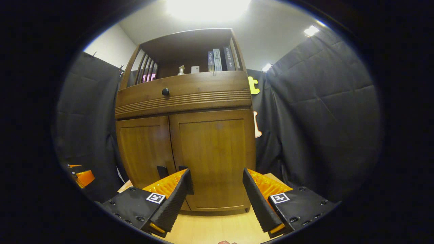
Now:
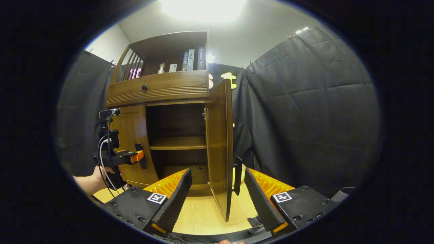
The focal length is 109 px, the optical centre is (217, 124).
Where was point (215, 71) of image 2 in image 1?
hidden
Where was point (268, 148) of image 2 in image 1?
[298, 156]
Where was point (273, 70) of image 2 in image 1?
[299, 73]
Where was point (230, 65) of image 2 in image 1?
[249, 68]
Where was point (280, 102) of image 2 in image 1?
[310, 106]
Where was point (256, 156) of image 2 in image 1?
[284, 165]
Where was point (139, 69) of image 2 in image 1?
[153, 74]
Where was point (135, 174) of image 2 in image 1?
hidden
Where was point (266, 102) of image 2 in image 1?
[294, 107]
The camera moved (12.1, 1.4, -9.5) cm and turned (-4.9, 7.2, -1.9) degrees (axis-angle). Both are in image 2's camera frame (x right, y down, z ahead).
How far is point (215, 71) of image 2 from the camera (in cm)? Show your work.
Same point in image 1: hidden, so can't triangulate
Depth ≈ 117.5 cm
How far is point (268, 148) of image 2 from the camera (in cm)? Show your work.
Same point in image 1: (298, 156)
Lens distortion: too large to triangulate
Depth ≈ 93.0 cm
